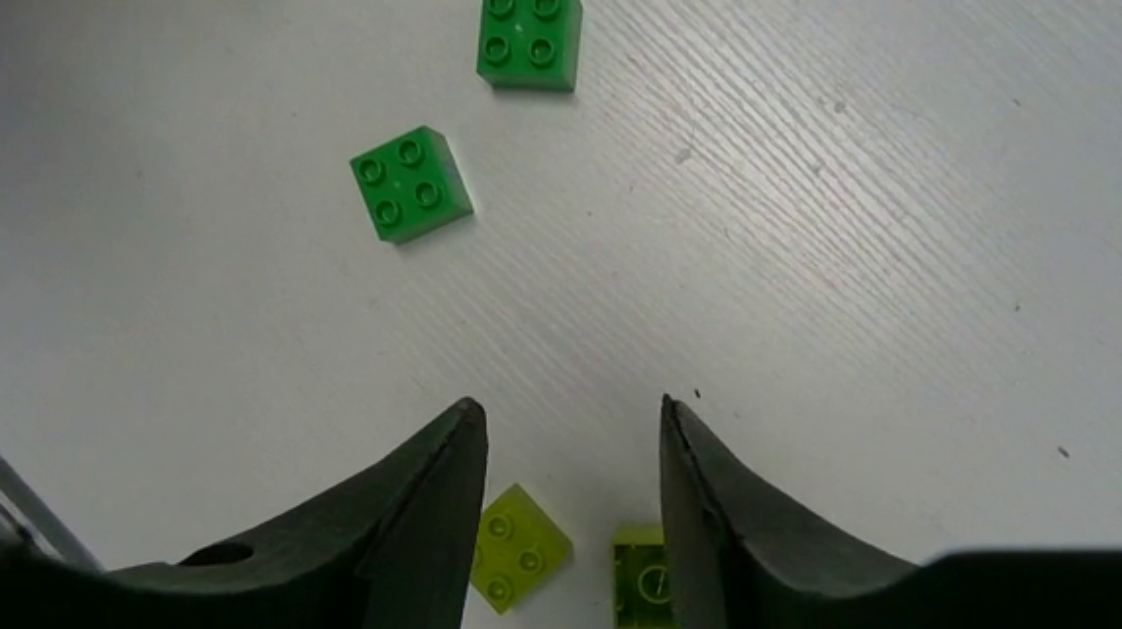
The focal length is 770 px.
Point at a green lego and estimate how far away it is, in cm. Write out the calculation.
Position in the image: (532, 24)
Edges: (479, 33), (576, 40)
Size in pixels = √((576 - 479)² + (40 - 33)²) = 97 px
Actual size ≈ 3.4 cm
Depth = focal length · actual size / size in pixels = 770 · 3.4 / 97 = 27.0 cm
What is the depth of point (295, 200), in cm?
30.0
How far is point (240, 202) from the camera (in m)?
0.30
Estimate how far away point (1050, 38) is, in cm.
25.5
